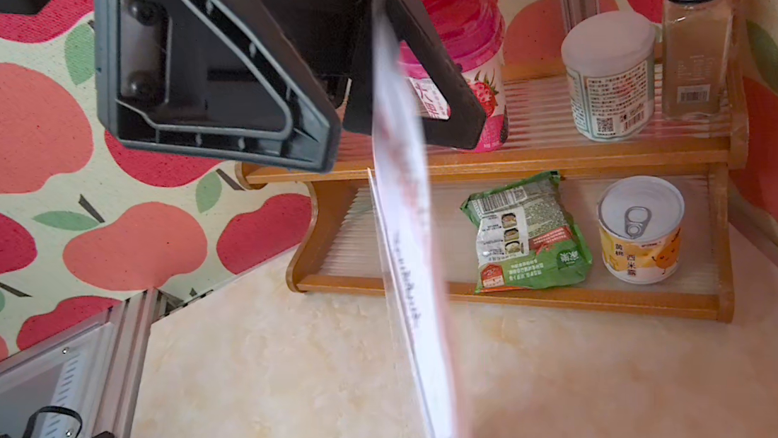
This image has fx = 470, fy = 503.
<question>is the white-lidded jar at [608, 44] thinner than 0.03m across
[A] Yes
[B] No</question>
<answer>B</answer>
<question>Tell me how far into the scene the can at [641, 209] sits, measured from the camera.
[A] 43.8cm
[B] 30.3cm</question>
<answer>A</answer>
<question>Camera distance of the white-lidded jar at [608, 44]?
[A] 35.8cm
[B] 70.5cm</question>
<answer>A</answer>
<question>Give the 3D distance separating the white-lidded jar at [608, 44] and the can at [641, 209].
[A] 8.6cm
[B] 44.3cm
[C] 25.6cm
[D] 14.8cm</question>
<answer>D</answer>
